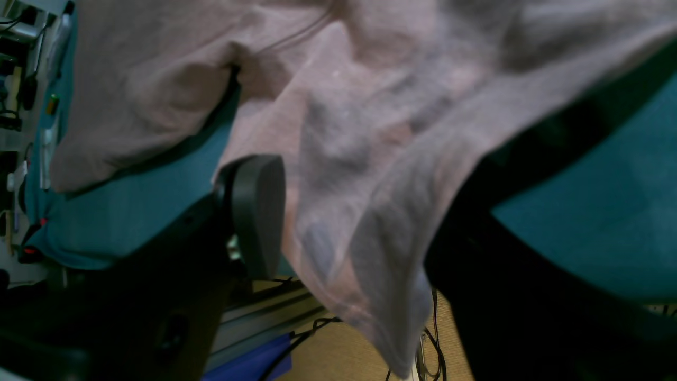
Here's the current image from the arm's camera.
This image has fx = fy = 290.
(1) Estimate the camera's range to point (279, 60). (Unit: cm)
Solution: Depth: 15.7 cm.
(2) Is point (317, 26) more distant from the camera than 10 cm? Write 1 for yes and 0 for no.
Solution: 1
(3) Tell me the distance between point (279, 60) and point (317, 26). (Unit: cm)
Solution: The distance is about 2.6 cm.
